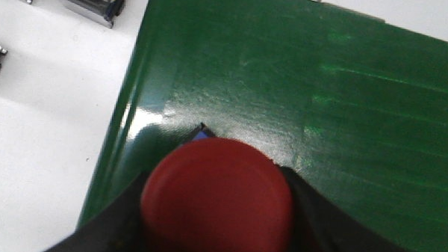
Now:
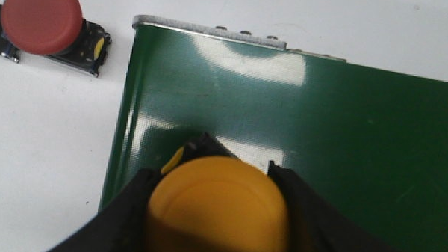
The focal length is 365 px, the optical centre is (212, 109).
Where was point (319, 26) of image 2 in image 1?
[350, 0]
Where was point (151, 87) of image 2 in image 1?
[169, 28]
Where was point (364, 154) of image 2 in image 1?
[395, 125]
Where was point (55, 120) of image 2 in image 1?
[62, 68]
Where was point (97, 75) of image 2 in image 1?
[111, 24]
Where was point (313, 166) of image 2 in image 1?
[337, 132]
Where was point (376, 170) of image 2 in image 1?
[406, 144]
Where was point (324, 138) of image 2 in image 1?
[352, 103]
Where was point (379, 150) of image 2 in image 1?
[412, 123]
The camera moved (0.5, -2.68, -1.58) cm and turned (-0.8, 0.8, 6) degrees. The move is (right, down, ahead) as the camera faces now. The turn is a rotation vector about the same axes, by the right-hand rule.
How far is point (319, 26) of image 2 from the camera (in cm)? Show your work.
Match in image 1: (350, 0)
Lens distortion: small
Corrected for the turn = (350, 0) rotated by (0.8, -0.8, -6) degrees = (332, -19)
Disparity in y = -19 - 26 = -45 px
Pixels from centre = -19 - 109 = -128 px
Depth = (focal length × move down - pixels from centre × move ahead) / disparity = (365 × (-2.68) - (-128) × (-1.58)) / (-45) = (-978.2 - 202.24) / (-45) = -1180.44 / (-45) = 26.2 cm
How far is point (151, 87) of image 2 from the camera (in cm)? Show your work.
Match in image 1: (169, 28)
Lens distortion: small
Corrected for the turn = (169, 28) rotated by (0.8, -0.8, -6) degrees = (155, 28)
Disparity in y = 28 - 87 = -59 px
Pixels from centre = 28 - 109 = -81 px
Depth = (focal length × move down - pixels from centre × move ahead) / disparity = (365 × (-2.68) - (-81) × (-1.58)) / (-59) = (-978.2 - 127.98) / (-59) = -1106.18 / (-59) = 18.7 cm
